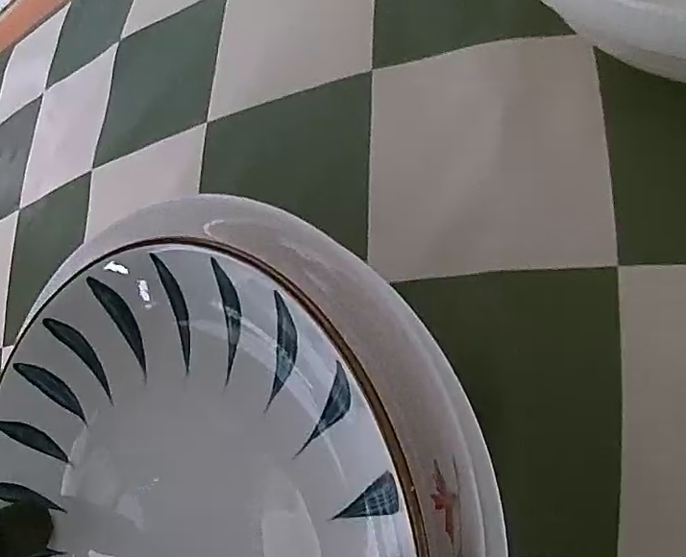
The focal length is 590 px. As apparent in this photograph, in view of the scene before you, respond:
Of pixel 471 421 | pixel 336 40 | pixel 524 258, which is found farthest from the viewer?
pixel 336 40

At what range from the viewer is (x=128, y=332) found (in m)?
0.166

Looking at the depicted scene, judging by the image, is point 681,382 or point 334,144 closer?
point 681,382

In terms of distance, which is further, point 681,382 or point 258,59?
point 258,59

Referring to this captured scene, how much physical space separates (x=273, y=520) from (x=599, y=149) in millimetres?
137

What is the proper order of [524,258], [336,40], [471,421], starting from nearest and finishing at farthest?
[471,421] → [524,258] → [336,40]

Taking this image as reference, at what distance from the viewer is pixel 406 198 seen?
0.183m

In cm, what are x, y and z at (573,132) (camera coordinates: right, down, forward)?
(6.5, -4.6, 16.2)

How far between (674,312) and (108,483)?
0.566ft

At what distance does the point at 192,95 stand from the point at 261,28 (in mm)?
40

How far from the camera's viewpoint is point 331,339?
120mm

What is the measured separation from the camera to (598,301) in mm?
147

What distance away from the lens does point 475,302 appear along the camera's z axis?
0.163 m

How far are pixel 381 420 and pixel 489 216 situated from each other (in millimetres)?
81

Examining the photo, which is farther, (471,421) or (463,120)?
(463,120)

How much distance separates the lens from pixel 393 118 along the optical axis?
19.2cm

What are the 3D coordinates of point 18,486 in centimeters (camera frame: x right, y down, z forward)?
(-11.3, 6.3, 17.4)

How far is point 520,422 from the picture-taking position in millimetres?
149

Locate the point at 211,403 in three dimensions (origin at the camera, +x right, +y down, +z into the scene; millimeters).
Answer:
(-37, 34, 163)

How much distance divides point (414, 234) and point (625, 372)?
7.3cm

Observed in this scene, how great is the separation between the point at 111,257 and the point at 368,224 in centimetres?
7.8

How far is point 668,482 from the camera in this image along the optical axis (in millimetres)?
127

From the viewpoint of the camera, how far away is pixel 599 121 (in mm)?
159
